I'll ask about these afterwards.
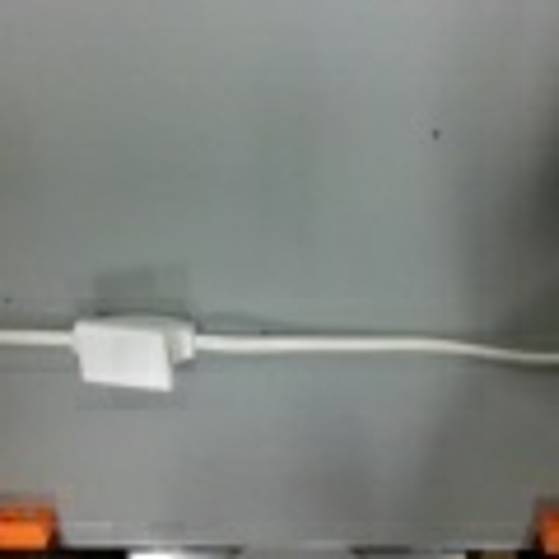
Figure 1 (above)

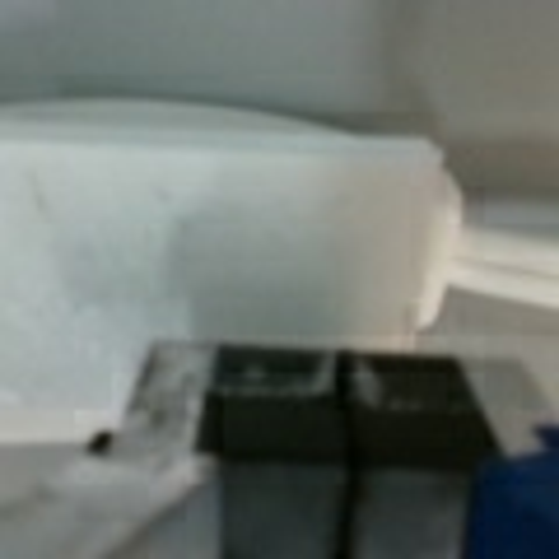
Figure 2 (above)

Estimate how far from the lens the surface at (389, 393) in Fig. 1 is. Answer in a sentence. Seen from the camera, the surface at (389, 393) in Fig. 1 lies at a depth of 359 mm.
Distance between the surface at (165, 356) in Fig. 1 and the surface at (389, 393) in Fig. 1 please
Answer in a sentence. The actual distance between the surface at (165, 356) in Fig. 1 and the surface at (389, 393) in Fig. 1 is close to 115 mm.
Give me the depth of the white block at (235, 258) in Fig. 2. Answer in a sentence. The distance between the lens and the white block at (235, 258) in Fig. 2 is 60 mm.
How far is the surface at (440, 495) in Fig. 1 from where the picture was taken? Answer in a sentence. The surface at (440, 495) in Fig. 1 has a depth from the camera of 383 mm.
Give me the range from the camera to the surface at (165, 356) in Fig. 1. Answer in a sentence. The camera is separated from the surface at (165, 356) in Fig. 1 by 321 mm.
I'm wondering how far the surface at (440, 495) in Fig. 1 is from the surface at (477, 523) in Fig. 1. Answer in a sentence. The distance of the surface at (477, 523) in Fig. 1 from the surface at (440, 495) in Fig. 1 is about 28 mm.
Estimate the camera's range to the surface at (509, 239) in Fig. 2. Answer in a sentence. Relative to the camera, the surface at (509, 239) in Fig. 2 sits at a depth of 72 mm.
